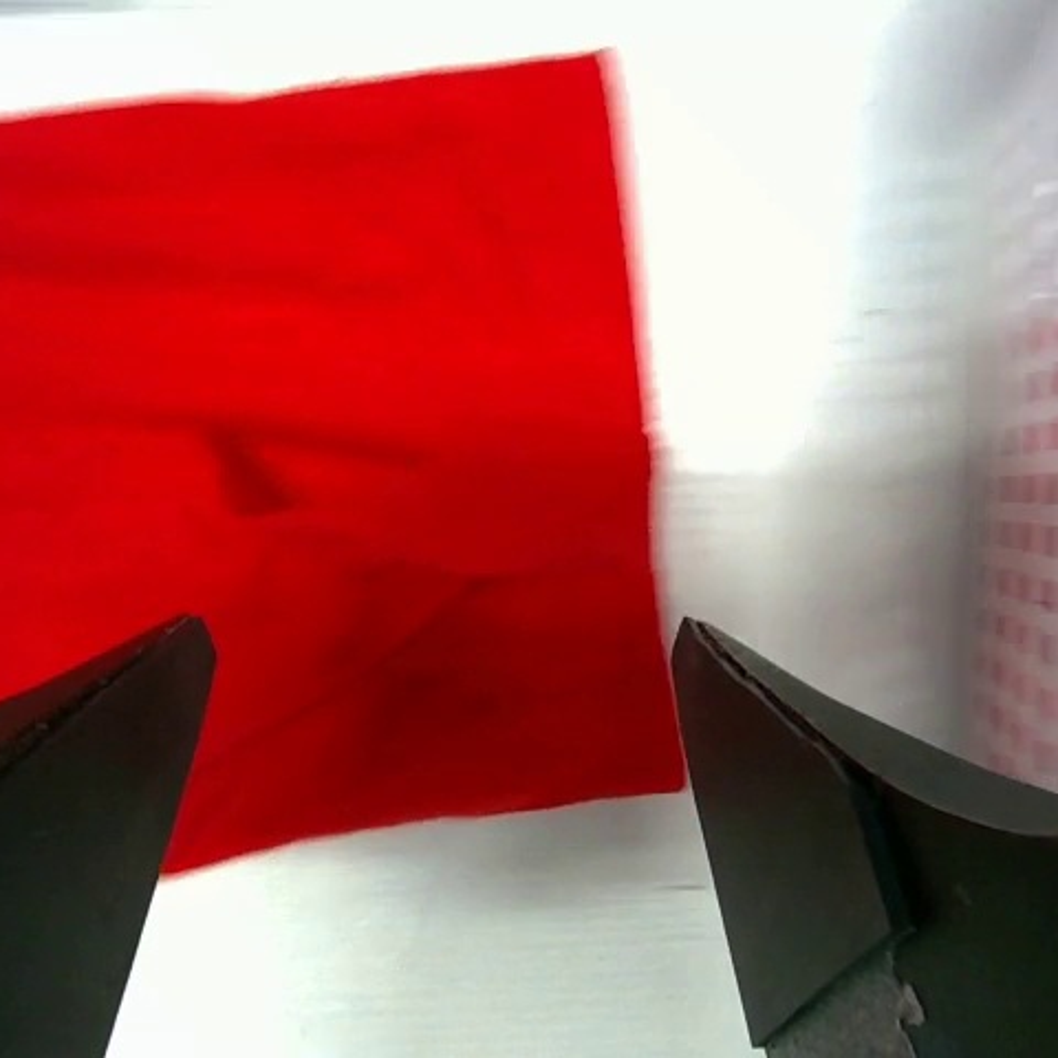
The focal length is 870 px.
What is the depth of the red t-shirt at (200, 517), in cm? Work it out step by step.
Real size ≈ 19.7 cm
Opposite edges: (155, 105), (237, 856)
Size in pixels = sqrt((237 - 155)^2 + (856 - 105)^2) = 755 px
Distance = focal length * real size / size in pixels = 870 * 19.7 / 755 = 22.7 cm
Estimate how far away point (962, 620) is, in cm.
22.8
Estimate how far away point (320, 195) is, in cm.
21.8
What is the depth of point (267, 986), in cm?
23.2
